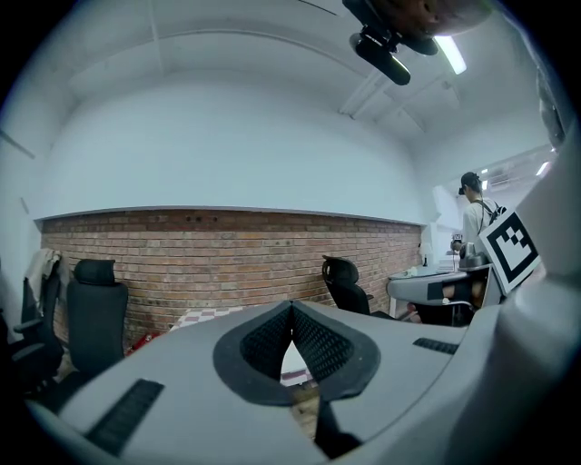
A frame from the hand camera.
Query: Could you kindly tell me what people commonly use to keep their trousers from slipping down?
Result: A belt
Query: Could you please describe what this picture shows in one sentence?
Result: A wide-angle view from a gripper shows an office-like room with white upper walls, a band of exposed brick, dark office chairs, and a person in a cap near a desk on the right.
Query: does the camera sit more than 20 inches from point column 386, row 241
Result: yes
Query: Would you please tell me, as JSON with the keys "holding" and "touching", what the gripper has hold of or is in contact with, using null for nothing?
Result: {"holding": null, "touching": null}
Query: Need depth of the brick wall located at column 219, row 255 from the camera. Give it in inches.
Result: 34.1 inches
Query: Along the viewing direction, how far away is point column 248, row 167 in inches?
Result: 34.1 inches
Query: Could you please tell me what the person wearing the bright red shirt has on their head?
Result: The person's shirt is actually white, and they are wearing a dark cap.
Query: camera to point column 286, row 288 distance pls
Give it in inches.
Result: 39.2 inches
